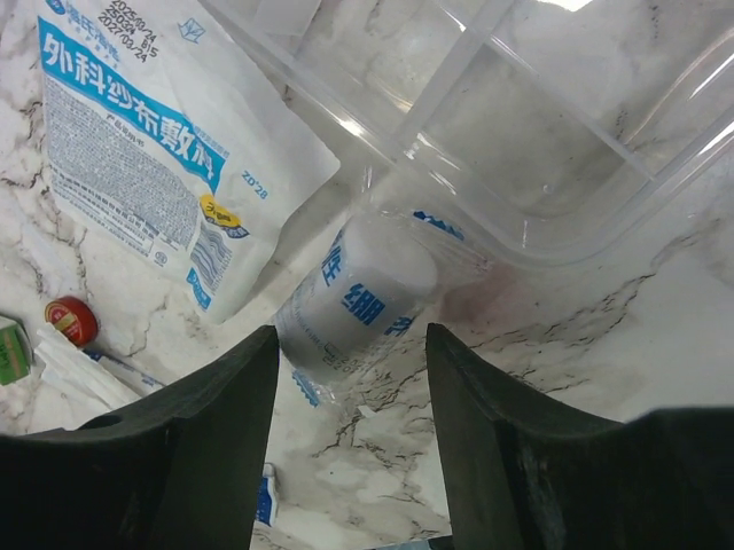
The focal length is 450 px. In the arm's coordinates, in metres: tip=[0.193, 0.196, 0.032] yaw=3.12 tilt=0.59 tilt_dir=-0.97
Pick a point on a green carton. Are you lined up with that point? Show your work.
Green carton: at (14, 340)
Going straight down, the gripper lands at: (351, 336)
Error right in the picture ≈ -0.204 m
Error up in the picture ≈ -0.048 m
Picture right, in the arm's axes = (cos(yaw), sin(yaw)) = (cos(3.12), sin(3.12)) = (-1.000, 0.022)
Picture up, in the arm's axes = (-sin(yaw), cos(yaw)) = (-0.022, -1.000)
Move = error right * picture right + error up * picture up = -0.204 * (-1.000, 0.022) + (-0.048) * (-0.022, -1.000) = (0.205, 0.044) m
Target = tip + move = (0.193, 0.196) + (0.205, 0.044) = (0.398, 0.240) m
Length of the move = sqrt(0.205^2 + 0.044^2) = 0.210 m
Lined up (within 0.02 m)? 0.210 >= 0.02, so no
